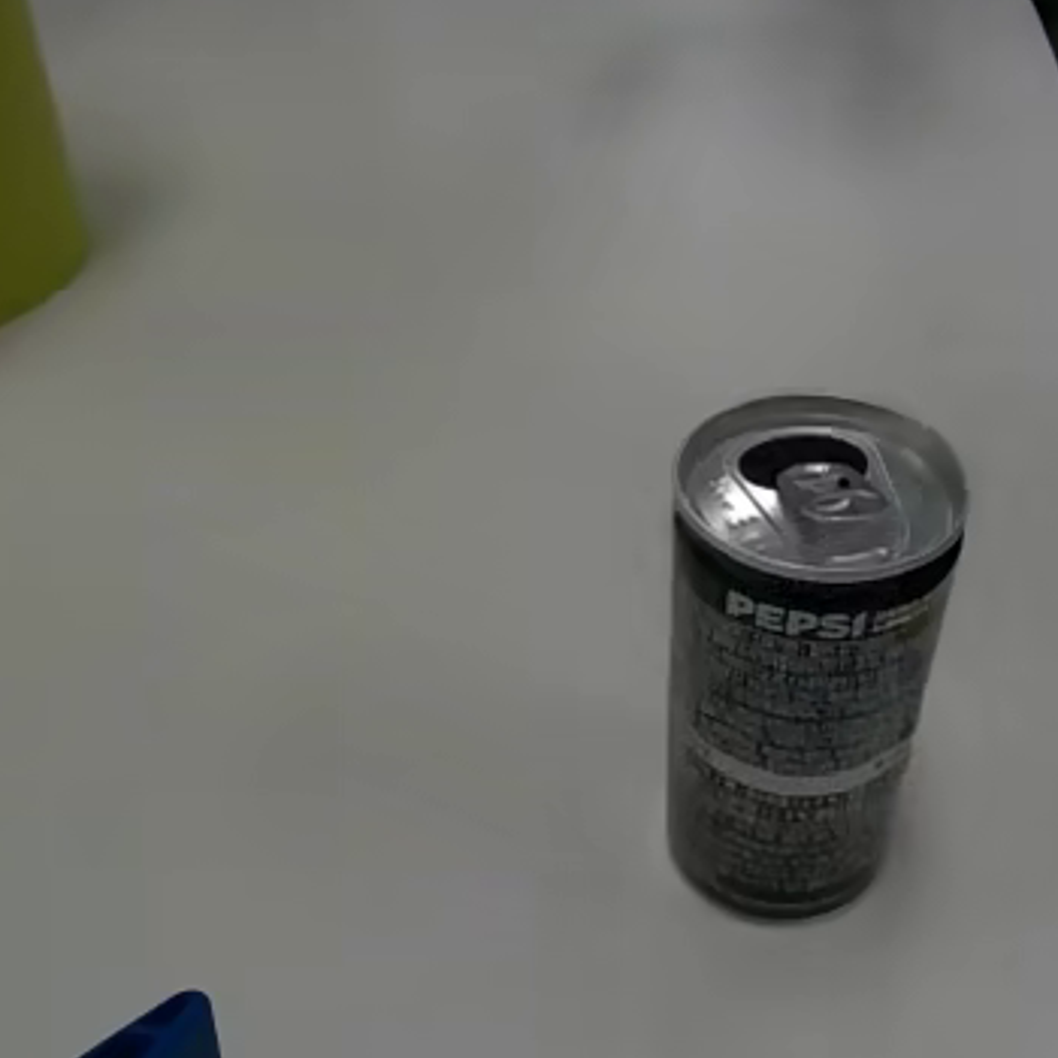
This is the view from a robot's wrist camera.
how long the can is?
About 11.2 cm
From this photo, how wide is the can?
About 5.0 cm
